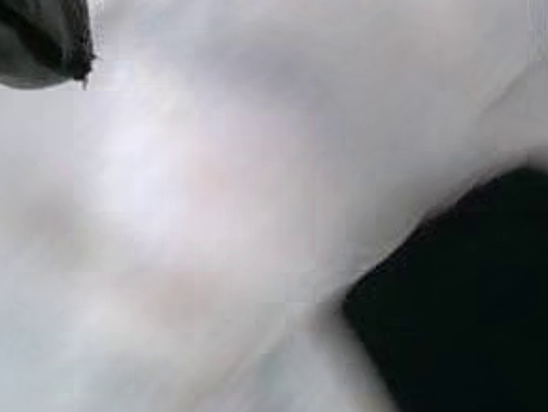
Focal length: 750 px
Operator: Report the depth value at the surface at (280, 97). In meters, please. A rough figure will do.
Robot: 0.61 m
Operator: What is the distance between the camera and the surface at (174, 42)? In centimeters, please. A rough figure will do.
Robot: 59 cm
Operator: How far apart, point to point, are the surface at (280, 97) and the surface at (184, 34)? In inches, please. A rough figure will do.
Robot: 4 in
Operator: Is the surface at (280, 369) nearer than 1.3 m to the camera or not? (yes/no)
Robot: yes
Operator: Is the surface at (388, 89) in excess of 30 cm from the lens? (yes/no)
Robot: yes
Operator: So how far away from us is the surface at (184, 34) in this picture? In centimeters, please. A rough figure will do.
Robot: 59 cm
